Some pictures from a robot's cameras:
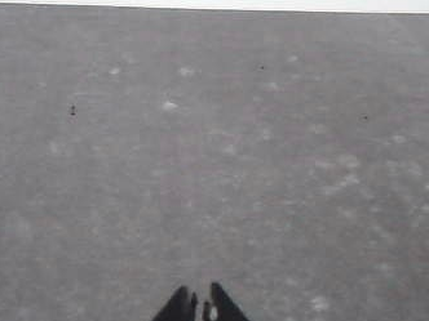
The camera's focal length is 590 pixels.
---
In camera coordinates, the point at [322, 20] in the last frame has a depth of 71.4 centimetres.
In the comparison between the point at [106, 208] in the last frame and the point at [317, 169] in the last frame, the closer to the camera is the point at [106, 208] in the last frame.
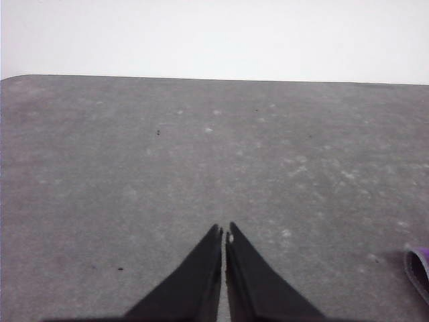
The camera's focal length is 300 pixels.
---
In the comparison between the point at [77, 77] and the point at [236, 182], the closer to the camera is the point at [236, 182].
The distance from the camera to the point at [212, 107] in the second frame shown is 57.0 centimetres.
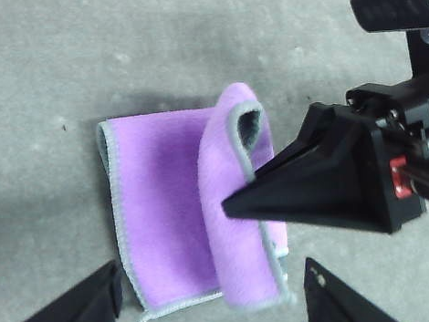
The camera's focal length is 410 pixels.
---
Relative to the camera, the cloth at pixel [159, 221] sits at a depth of 26.0 centimetres.
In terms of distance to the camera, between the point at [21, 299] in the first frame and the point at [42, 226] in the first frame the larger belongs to the point at [42, 226] in the first frame.
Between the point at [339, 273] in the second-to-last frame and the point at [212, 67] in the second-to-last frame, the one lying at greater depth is the point at [212, 67] in the second-to-last frame.
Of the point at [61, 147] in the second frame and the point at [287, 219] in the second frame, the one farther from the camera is the point at [61, 147] in the second frame.
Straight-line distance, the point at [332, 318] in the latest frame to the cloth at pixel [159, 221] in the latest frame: 17.3 centimetres.
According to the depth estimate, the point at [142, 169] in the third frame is 25.8 centimetres from the camera.
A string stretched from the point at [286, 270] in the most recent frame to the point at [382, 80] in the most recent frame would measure 24.9 centimetres.
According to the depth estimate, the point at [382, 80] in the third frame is 44.7 centimetres from the camera.
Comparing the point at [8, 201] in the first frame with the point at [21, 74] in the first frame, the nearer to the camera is the point at [8, 201] in the first frame.
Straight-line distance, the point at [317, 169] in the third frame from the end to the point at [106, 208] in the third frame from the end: 15.0 centimetres.
